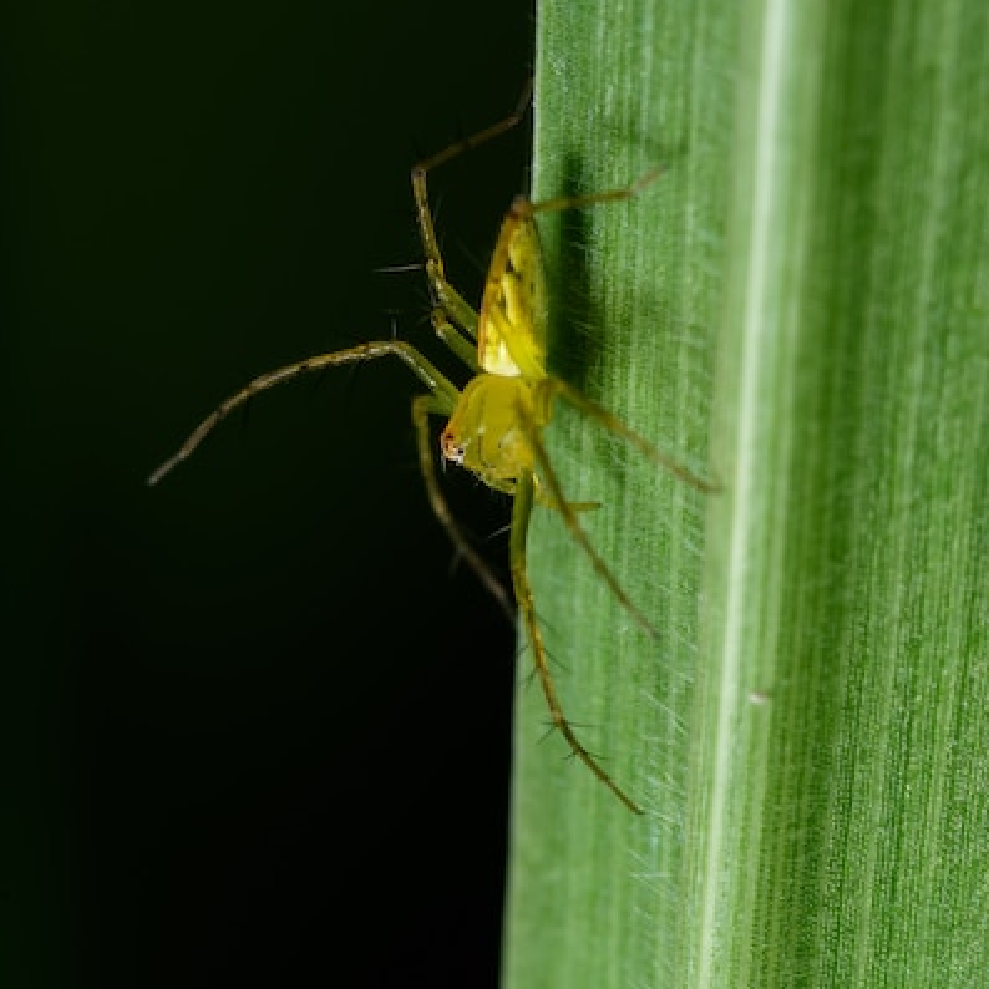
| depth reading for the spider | 7 cm |
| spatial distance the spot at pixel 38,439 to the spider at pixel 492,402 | 2 cm |
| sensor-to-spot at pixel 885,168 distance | 5 cm |
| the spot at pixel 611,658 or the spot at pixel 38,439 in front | the spot at pixel 611,658 |
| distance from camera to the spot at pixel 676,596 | 6 cm |
